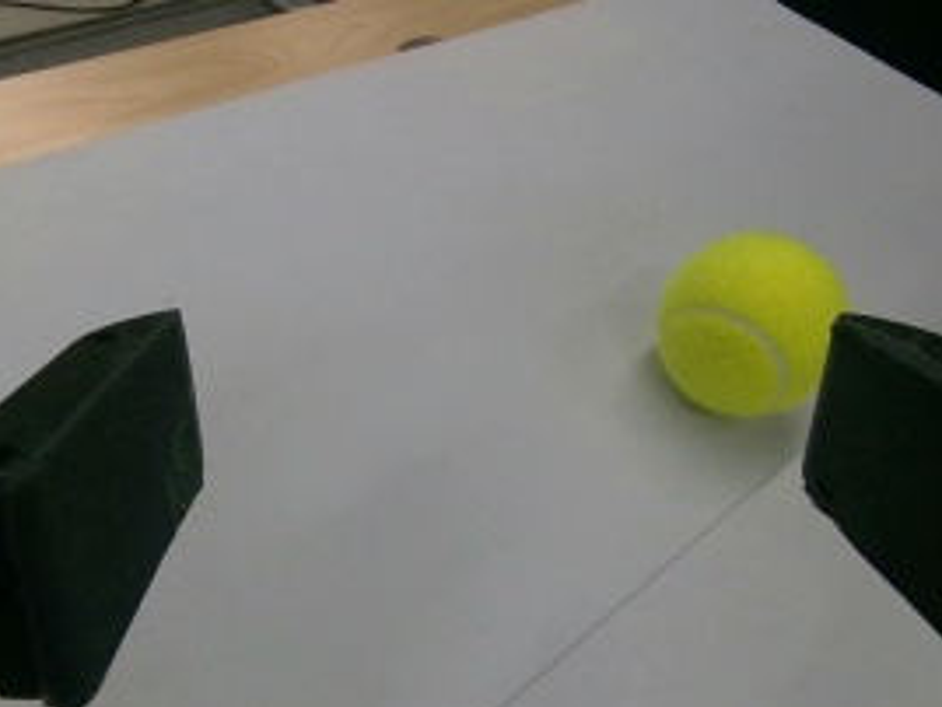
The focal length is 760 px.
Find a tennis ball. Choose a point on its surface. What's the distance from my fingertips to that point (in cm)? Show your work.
Where the fingertips would meet: pixel (488, 387), depth ≈ 10.8 cm
Tennis ball: pixel (758, 292), depth ≈ 25.1 cm
Forward = object depth - fingertip depth = 25.1 - 10.8 = 14.3 cm
Right of the fingertips ≈ 9.5 cm
Down from the fingertips ≈ -3.8 cm
Distance = √(forward² + right² + down²) = √(14.3² + 9.5² + (-3.8)²) = 17.6 cm
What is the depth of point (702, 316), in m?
0.26
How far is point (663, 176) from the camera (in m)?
0.39
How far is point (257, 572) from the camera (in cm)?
22.6
